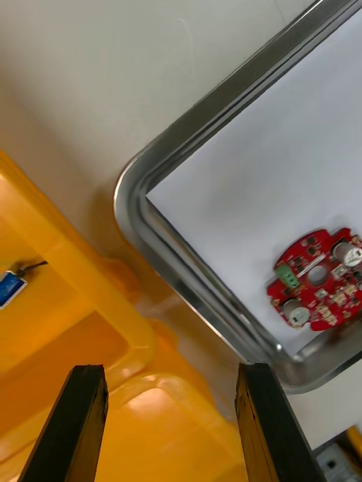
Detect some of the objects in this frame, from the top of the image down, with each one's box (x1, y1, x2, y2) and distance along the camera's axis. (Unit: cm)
1. silver metal tray: [115, 0, 362, 394], 27.1 cm
2. white paper sheet: [149, 11, 362, 354], 21.8 cm
3. yellow plastic bin: [0, 154, 155, 389], 15.2 cm
4. red circuit board: [267, 228, 362, 331], 25.5 cm
5. yellow plastic bin: [0, 373, 247, 482], 29.3 cm

